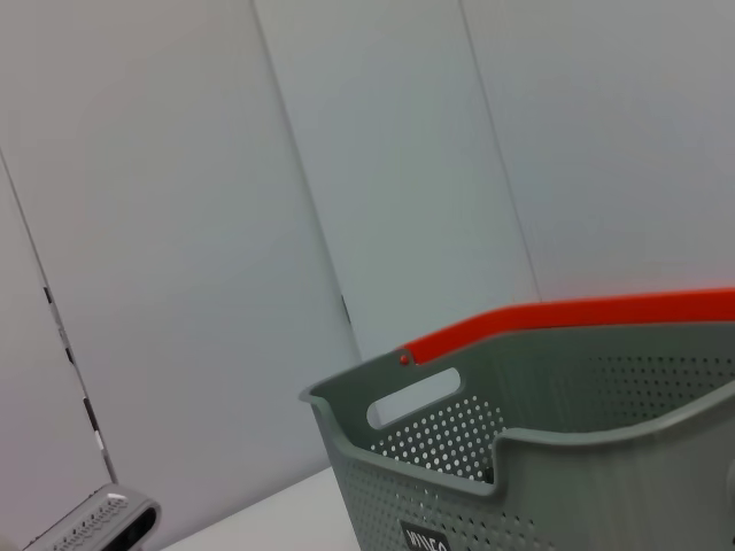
Seen from the camera, the bin @ 551,459 lies at a depth of 34 centimeters.
The spot at 370,532 appears at a camera distance of 55 centimeters.
From the look of it, the spot at 547,164 is 68 centimeters from the camera.
Between the spot at 611,138 and the spot at 294,180, the one that comes first in depth is the spot at 611,138.
The z-distance from the camera to the spot at 161,380 is 93 centimeters.
The 3D distance between the bin @ 551,459 and the spot at 287,342 comes to 70 centimeters.
